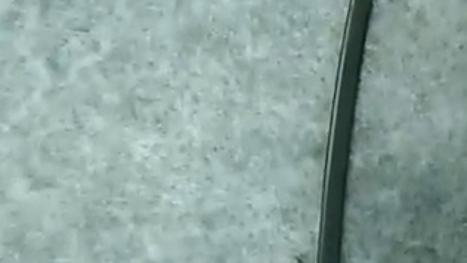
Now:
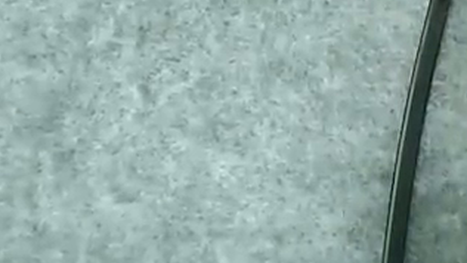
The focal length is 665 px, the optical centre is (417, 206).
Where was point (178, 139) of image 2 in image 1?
[92, 118]
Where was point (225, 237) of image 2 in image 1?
[151, 222]
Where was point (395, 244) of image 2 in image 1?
[332, 224]
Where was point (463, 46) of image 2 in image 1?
[397, 5]
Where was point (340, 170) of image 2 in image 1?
[270, 146]
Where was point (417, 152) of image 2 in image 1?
[352, 124]
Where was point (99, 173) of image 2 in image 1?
[10, 158]
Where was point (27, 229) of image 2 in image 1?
out of view
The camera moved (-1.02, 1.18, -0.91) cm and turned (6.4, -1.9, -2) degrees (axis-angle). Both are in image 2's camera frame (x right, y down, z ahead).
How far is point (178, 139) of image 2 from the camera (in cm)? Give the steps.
Same point in image 1: (92, 118)
Lens distortion: small
Without the rotation = (92, 118) rotated by (-6.4, 1.9, 2) degrees = (124, 183)
Parallax in x = 124 - 178 = -54 px
Pixels from centre = 124 - 417 = -293 px
Depth = (focal length * move right - pixels from centre * move ahead) / parallax = (665 * (-1.02) - (-293) * (-0.91)) / (-54) = (-678.3 - 266.63) / (-54) = -944.93 / (-54) = 17.5 cm
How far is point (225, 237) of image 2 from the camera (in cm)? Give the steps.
Same point in image 1: (151, 222)
Lens distortion: small
Without the rotation = (151, 222) rotated by (-6.4, 1.9, 2) degrees = (173, 287)
Parallax in x = 173 - 225 = -52 px
Pixels from centre = 173 - 417 = -244 px
Depth = (focal length * move right - pixels from centre * move ahead) / parallax = (665 * (-1.02) - (-244) * (-0.91)) / (-52) = (-678.3 - 222.04) / (-52) = -900.34 / (-52) = 17.3 cm
